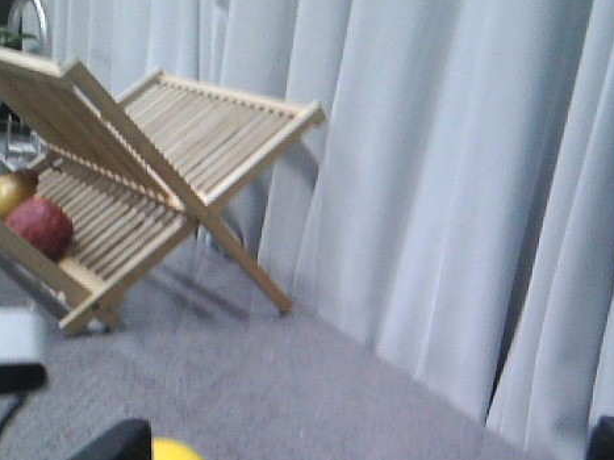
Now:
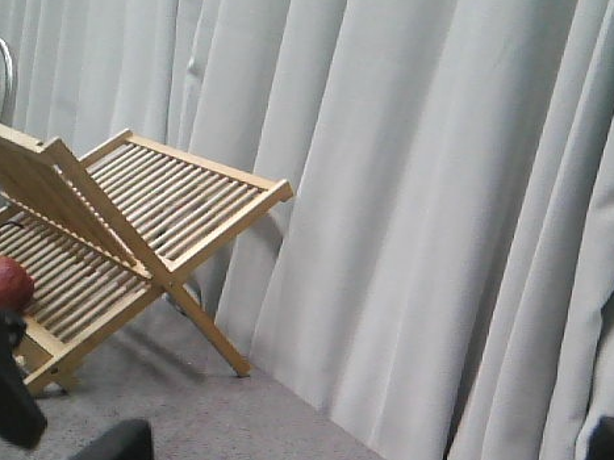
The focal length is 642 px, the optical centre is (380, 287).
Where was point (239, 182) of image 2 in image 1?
[271, 110]
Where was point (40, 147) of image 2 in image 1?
[60, 71]
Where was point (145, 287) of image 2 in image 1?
[180, 220]
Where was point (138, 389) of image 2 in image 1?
[181, 327]
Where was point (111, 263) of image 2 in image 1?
[146, 200]
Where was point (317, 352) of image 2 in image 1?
[360, 284]
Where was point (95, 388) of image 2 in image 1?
[139, 327]
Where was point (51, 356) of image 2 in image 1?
[92, 293]
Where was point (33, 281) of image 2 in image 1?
[73, 223]
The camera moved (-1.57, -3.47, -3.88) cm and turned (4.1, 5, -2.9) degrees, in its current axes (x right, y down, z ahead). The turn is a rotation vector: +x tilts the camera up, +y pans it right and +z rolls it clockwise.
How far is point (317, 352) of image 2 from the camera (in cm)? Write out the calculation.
In image 1: (360, 284)
Lens distortion: small
With the camera's turn undone = (360, 284) rotated by (-4.1, -5, 2.9) degrees = (303, 328)
Shift in y = 328 − 352 = -24 px
Pixels from centre = 328 − 287 = 41 px
Depth = (focal length × move down − pixels from centre × move ahead) / shift = (642 × (-3.47) − 41 × (-3.88)) / (-24) = (-2227.74 − (-159.08)) / (-24) = -2068.66 / (-24) = 86.2 cm
